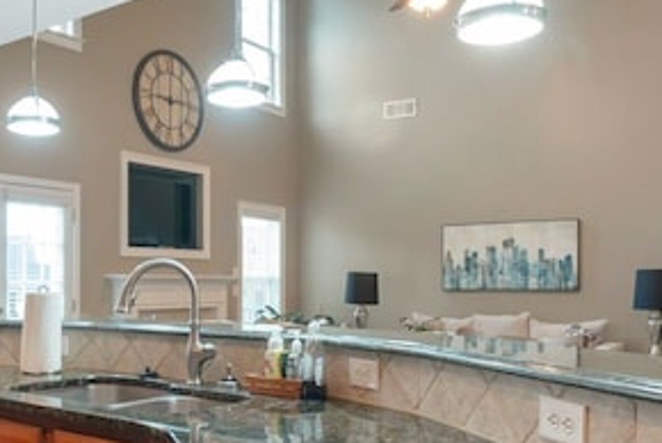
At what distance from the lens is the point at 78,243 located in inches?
227

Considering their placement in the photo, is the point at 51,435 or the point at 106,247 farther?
the point at 106,247

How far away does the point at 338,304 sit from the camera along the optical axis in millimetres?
8128

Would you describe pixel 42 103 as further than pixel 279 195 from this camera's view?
No

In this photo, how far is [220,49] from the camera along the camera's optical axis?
749 centimetres

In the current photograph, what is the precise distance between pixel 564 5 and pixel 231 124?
325cm

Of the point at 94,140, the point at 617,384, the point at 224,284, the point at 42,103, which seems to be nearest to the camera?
the point at 617,384

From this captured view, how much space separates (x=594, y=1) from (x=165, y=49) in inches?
151

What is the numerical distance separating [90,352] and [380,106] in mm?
5828

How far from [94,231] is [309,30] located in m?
3.88

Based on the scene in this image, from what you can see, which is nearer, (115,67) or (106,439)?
(106,439)

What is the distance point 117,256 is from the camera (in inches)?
241

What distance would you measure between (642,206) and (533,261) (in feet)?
3.19

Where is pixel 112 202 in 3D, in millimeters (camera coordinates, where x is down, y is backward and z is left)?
(-173, -6145, 1913)

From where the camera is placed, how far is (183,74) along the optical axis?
706 cm

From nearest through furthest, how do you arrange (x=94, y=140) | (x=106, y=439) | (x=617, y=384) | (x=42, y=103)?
(x=617, y=384) < (x=106, y=439) < (x=42, y=103) < (x=94, y=140)

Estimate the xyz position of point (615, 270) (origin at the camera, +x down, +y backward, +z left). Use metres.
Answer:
(0.45, -6.72, -2.39)

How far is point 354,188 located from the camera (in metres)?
8.08

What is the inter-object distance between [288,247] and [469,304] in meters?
2.14

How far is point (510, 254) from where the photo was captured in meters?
7.16

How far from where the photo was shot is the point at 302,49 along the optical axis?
862 cm

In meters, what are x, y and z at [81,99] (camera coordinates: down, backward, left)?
(-1.02, -5.93, 2.10)

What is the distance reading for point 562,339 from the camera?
6.25 meters
